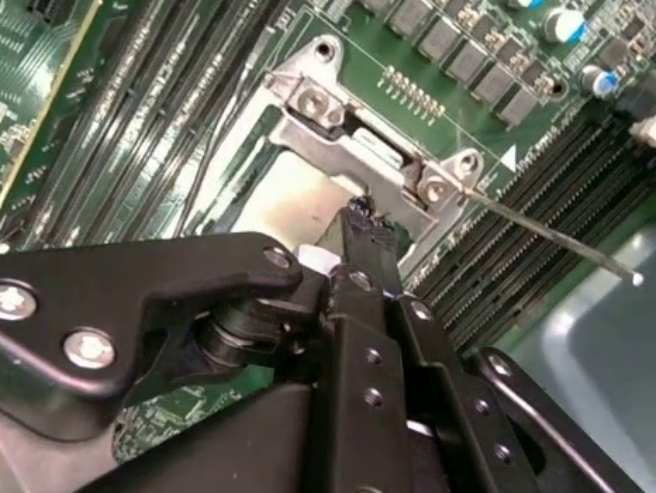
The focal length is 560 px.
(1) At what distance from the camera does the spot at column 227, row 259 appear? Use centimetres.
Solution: 10.5 cm
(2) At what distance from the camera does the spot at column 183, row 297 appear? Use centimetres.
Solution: 9.1 cm
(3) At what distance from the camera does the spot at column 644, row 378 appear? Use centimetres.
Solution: 16.3 cm
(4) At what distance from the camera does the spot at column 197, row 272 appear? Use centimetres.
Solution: 9.6 cm
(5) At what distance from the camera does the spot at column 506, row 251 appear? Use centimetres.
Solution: 19.0 cm
